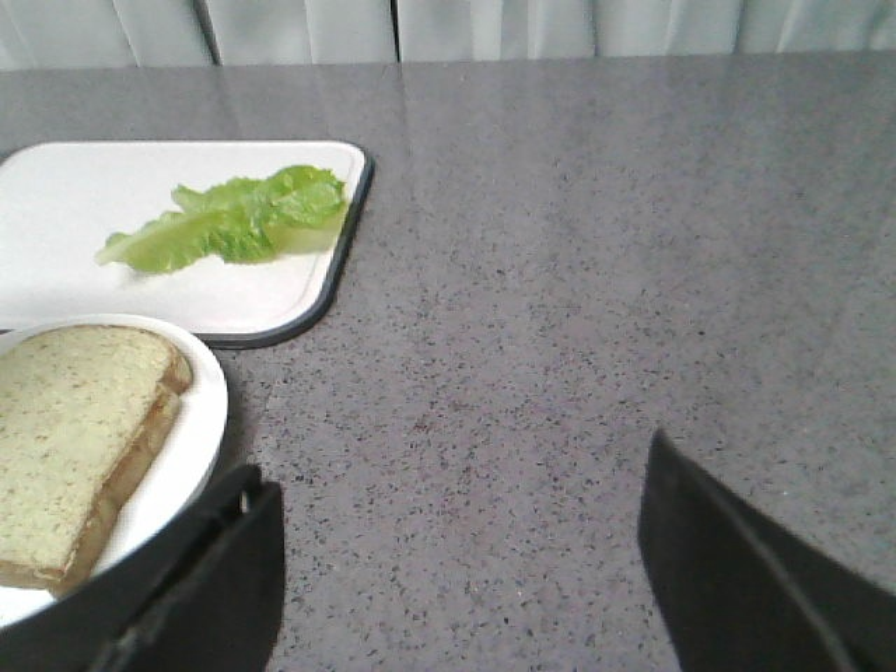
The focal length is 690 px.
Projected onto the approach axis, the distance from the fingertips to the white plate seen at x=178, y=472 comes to 18 centimeters.
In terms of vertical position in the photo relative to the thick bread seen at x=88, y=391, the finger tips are further down.
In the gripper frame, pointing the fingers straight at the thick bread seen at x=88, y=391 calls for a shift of 18 centimeters to the left and 8 centimeters down.
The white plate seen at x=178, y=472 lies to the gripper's left.
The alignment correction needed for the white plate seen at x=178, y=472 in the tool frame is 13 centimeters to the left and 11 centimeters down.
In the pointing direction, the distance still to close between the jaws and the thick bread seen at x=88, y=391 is 21 centimeters.
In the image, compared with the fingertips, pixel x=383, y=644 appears lower.
